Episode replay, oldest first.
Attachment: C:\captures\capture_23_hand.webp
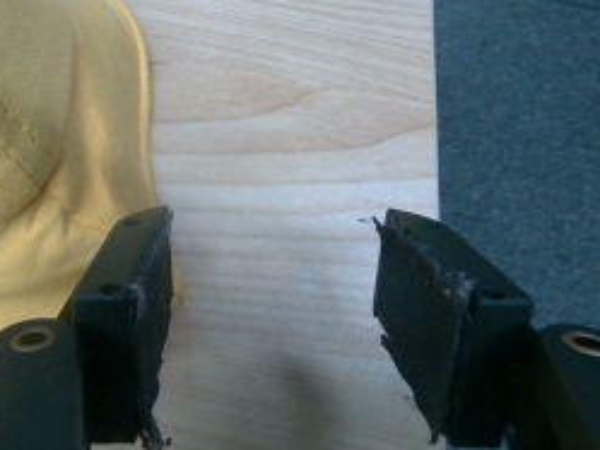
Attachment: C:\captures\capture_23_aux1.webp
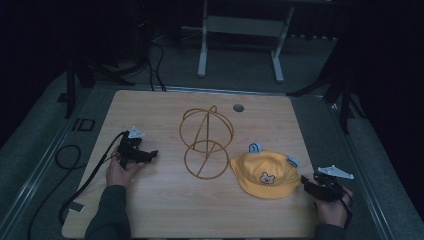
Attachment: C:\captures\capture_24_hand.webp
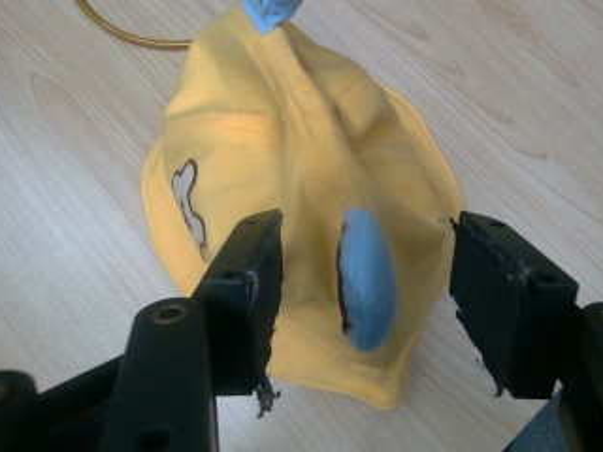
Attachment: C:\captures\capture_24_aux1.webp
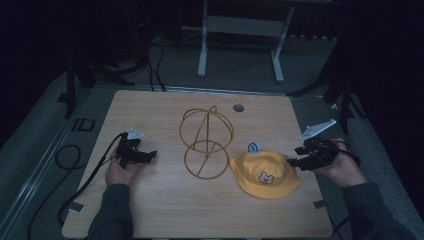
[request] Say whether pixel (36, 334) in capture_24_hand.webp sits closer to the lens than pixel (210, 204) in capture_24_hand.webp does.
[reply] No
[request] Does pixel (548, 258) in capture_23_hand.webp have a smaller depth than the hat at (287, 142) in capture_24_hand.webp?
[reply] No
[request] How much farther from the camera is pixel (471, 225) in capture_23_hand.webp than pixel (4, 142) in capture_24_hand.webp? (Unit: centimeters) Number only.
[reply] 61.9
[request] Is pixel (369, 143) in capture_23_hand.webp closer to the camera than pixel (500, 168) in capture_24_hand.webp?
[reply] Yes
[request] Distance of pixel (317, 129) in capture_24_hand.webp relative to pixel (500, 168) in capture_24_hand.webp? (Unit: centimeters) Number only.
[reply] 18.1
